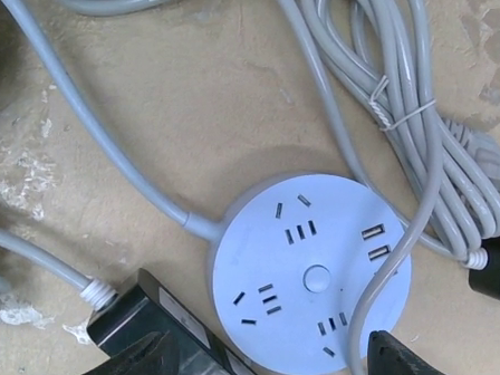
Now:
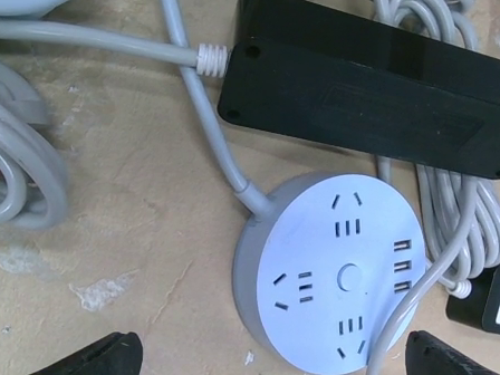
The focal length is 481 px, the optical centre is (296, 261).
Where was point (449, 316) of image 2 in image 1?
[473, 288]
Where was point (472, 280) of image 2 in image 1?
[486, 249]
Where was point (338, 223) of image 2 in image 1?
[289, 230]
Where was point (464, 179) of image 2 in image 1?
[429, 147]
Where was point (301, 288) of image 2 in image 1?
[266, 301]
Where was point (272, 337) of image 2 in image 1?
[247, 352]
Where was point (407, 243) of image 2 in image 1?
[380, 228]
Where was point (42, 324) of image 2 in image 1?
[49, 361]
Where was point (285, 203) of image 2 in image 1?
[225, 226]
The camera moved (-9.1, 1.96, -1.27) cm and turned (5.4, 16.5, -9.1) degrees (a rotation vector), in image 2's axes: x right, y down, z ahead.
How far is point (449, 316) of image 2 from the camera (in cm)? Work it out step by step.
In image 1: (473, 288)
Lens distortion: small
Without the rotation = (473, 288) rotated by (-5.4, -16.5, 9.1) degrees = (319, 347)
Parallax in x = 319 - 449 = -130 px
Pixels from centre = 319 - 296 = 23 px
Depth = (focal length · move right - pixels from centre · move ahead) / parallax = (481 · (-9.1) - 23 · (-1.27)) / (-130) = (-4377.1 - (-29.21)) / (-130) = -4347.89 / (-130) = 33.4 cm
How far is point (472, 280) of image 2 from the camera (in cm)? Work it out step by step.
In image 1: (486, 249)
Lens distortion: small
Without the rotation = (486, 249) rotated by (-5.4, -16.5, 9.1) degrees = (336, 312)
Parallax in x = 336 - 472 = -136 px
Pixels from centre = 336 - 296 = 40 px
Depth = (focal length · move right - pixels from centre · move ahead) / parallax = (481 · (-9.1) - 40 · (-1.27)) / (-136) = (-4377.1 - (-50.8)) / (-136) = -4326.3 / (-136) = 31.8 cm
